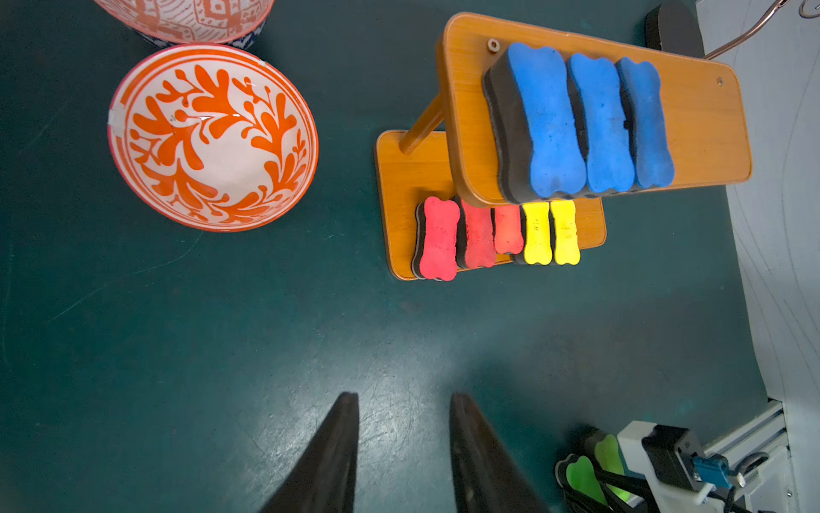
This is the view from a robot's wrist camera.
my fingertips and the orange-patterned bowl @ <212, 137>, less than 50 cm apart?
Answer:
Yep.
